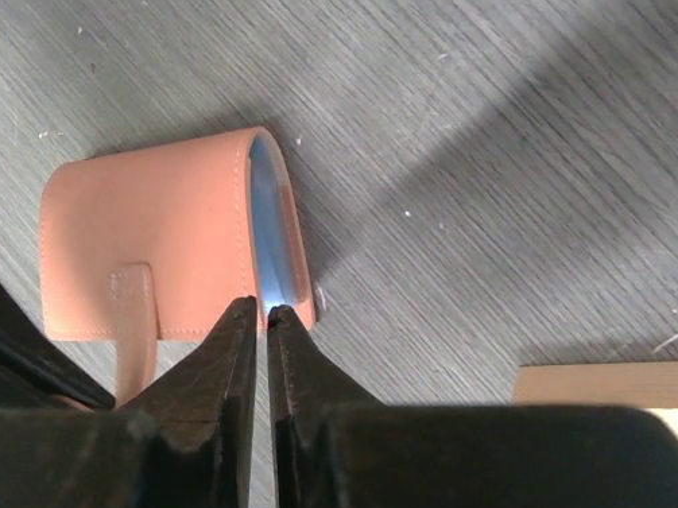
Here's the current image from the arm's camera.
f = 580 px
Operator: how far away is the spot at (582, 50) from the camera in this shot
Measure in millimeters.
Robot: 158
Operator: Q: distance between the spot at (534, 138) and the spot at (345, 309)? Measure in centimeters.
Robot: 9.1
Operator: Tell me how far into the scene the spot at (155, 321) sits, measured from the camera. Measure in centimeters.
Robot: 19.7
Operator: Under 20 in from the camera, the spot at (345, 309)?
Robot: Yep
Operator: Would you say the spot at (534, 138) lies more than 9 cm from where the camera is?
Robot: Yep
